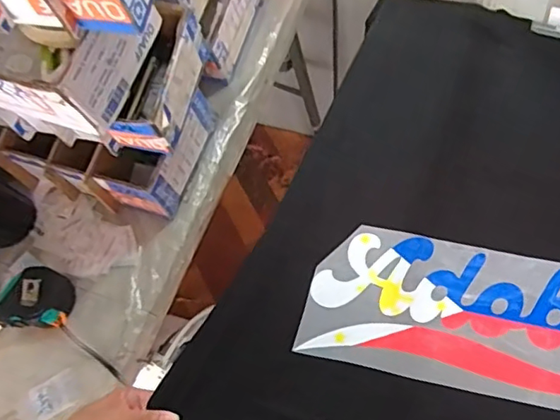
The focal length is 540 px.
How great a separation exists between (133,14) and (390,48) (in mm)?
264

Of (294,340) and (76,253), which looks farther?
(76,253)

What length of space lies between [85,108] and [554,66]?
492 millimetres

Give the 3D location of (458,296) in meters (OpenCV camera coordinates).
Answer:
(0.172, 0.083, 0.486)

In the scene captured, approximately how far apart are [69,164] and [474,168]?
0.49 m

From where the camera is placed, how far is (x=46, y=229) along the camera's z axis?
0.79 metres

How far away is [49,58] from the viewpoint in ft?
1.99

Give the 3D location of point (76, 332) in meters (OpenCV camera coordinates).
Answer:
(-0.238, 0.156, 0.704)

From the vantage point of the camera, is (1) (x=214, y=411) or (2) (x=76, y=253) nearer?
(1) (x=214, y=411)

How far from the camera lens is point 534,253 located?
490mm

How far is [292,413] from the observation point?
18.69 inches

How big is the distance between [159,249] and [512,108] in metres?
0.47

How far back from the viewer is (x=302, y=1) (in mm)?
868

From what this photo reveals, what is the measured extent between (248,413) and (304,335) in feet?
0.28

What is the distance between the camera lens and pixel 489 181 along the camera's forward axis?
0.53m

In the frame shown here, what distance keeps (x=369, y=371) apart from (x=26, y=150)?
548 mm

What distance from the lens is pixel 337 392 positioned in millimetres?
474

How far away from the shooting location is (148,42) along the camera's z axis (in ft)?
2.13

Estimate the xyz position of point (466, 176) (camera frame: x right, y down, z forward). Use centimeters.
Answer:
(19.1, -3.2, 53.0)

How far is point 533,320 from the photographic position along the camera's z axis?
0.46m
